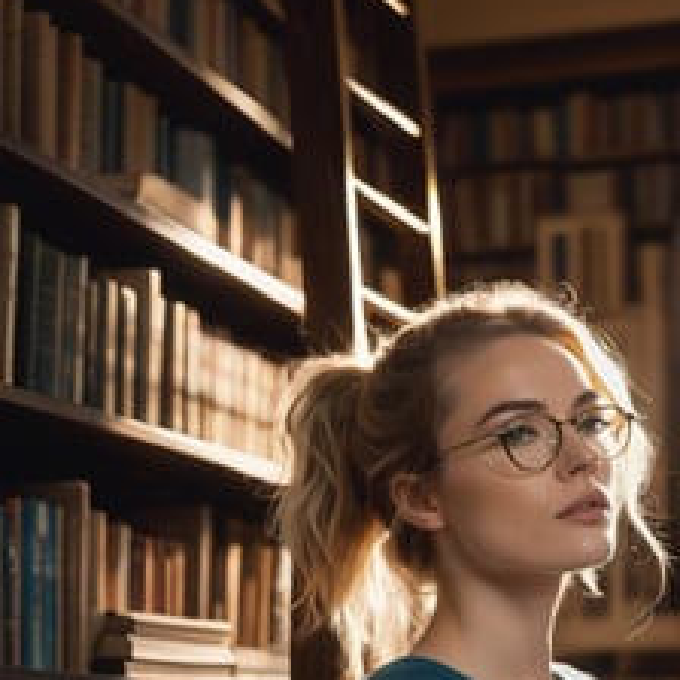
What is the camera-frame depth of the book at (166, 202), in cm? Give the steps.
Edges: (101, 177), (217, 235)
Real size parallel to the image plane ≈ 22.3 cm
Size in the image = √((217 − 101)² + (235 − 177)²) = 130 px
Focal length ≈ 1640 px
Depth = focal length × real size / size in the image = 1640 × 22.3 / 130 = 281.3 cm
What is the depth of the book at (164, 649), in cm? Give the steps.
Edges: (96, 649), (233, 653)
Real size parallel to the image plane ≈ 22.0 cm
Size in the image = √((233 − 96)² + (653 − 649)²) = 137 px
Depth = focal length × real size / size in the image = 1640 × 22.0 / 137 = 263.4 cm
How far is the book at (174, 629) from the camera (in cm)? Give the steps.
Edges: (101, 622), (233, 632)
Real size parallel to the image plane ≈ 21.7 cm
Size in the image = √((233 − 101)² + (632 − 622)²) = 132 px
Depth = focal length × real size / size in the image = 1640 × 21.7 / 132 = 269.6 cm
